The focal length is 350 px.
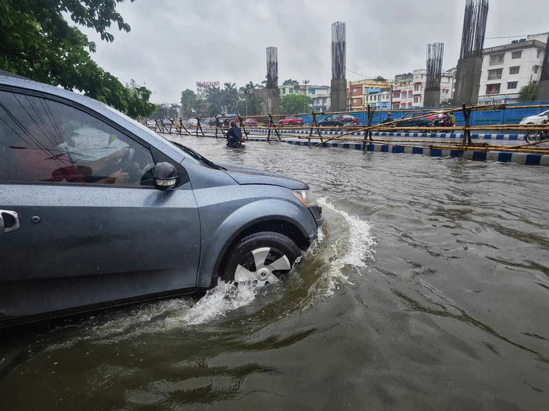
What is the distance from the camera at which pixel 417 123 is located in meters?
25.1

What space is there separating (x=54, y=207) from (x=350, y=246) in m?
2.86

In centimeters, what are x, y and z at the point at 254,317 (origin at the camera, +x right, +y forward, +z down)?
(-15, 257, 82)

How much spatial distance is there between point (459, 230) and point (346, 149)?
37.3ft

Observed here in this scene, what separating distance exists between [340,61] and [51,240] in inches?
1609

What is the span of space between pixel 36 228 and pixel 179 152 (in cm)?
102

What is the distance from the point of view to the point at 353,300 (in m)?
2.78

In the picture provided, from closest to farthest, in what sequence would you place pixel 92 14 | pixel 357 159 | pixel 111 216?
pixel 111 216 → pixel 92 14 → pixel 357 159

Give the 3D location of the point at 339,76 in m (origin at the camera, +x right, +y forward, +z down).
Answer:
(7.05, 38.23, -14.02)

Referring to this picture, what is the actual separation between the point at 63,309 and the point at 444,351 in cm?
232

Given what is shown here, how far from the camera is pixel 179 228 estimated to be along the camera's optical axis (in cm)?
231

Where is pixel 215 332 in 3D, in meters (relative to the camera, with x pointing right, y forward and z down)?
(-0.40, 2.39, 0.86)

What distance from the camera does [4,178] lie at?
190cm

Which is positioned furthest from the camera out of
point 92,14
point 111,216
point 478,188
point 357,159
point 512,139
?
point 512,139

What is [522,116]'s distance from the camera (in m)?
22.8

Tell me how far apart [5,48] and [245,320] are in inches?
179

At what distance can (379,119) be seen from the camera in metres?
30.3

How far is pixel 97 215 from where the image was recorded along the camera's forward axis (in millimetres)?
2052

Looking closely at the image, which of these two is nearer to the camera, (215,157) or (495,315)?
(495,315)

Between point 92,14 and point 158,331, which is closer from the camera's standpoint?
point 158,331

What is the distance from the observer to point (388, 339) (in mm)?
2305

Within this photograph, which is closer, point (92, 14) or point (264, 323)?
point (264, 323)

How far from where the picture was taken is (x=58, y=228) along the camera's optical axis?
194cm
